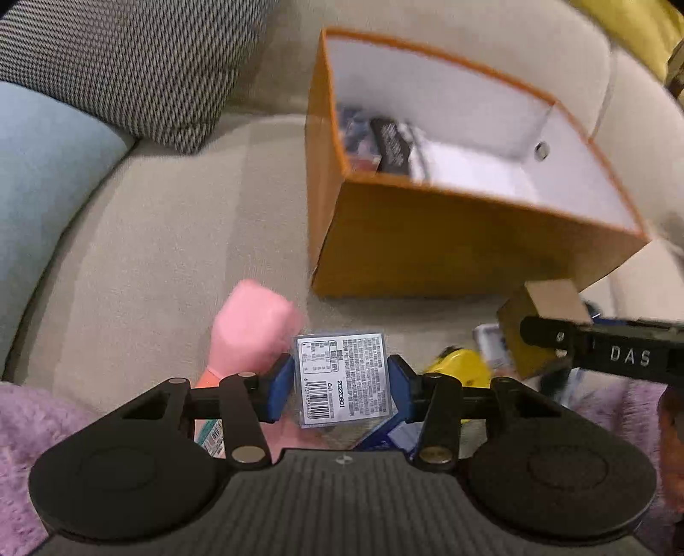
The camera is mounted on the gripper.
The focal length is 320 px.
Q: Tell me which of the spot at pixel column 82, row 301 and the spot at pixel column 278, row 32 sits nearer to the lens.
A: The spot at pixel column 82, row 301.
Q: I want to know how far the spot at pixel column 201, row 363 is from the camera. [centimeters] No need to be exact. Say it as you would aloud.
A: Seventeen centimetres.
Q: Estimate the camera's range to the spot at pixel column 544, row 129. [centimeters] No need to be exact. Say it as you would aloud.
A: Twenty-nine centimetres.
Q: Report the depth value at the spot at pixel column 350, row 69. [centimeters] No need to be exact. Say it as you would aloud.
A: Twenty-five centimetres.
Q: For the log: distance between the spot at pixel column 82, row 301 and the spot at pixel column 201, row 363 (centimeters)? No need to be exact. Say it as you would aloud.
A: Ten centimetres.
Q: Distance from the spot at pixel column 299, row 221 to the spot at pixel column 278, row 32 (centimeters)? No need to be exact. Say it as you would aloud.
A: Twenty-two centimetres.
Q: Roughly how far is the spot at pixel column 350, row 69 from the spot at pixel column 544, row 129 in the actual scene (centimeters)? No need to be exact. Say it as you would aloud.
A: Twenty-three centimetres.
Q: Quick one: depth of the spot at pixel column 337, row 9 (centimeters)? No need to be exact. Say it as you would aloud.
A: Twenty-four centimetres.
